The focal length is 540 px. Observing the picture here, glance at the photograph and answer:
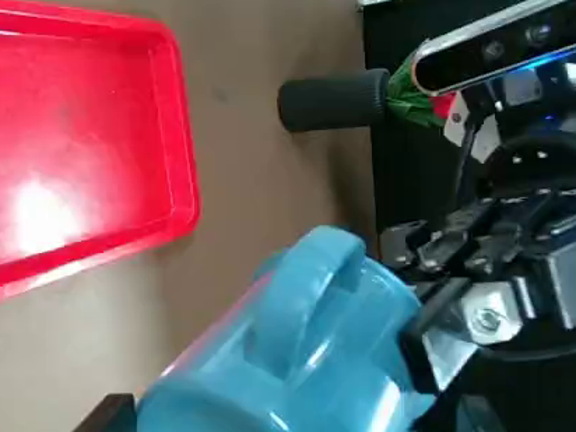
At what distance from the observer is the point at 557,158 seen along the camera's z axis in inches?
8.89

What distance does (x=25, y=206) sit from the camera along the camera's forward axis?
1.818 feet

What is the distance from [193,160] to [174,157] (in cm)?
2.6

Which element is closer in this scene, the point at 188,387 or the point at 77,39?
the point at 188,387

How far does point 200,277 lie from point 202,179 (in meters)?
0.14

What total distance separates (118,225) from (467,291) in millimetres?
539

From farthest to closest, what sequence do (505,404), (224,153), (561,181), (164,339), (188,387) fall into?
1. (505,404)
2. (224,153)
3. (164,339)
4. (561,181)
5. (188,387)

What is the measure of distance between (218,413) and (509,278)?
108 millimetres

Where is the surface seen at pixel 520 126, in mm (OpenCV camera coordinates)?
(109, -42, 248)

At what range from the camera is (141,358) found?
681mm

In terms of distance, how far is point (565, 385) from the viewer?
1224mm

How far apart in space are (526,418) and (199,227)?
1.00m

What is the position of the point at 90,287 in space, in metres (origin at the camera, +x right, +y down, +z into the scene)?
(-0.219, 0.080, 0.618)

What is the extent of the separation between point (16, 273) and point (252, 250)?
0.42 meters

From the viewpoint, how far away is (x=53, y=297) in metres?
0.58

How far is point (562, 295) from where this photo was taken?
179mm

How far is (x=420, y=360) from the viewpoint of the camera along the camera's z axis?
16.0 cm

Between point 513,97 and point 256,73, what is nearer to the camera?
point 513,97

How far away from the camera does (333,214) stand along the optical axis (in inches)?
45.73

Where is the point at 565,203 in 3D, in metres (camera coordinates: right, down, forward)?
(0.112, -0.005, 0.210)

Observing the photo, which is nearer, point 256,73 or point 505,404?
point 256,73

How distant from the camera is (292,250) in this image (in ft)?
0.51

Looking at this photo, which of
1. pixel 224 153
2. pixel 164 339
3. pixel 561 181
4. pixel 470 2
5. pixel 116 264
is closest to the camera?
pixel 561 181
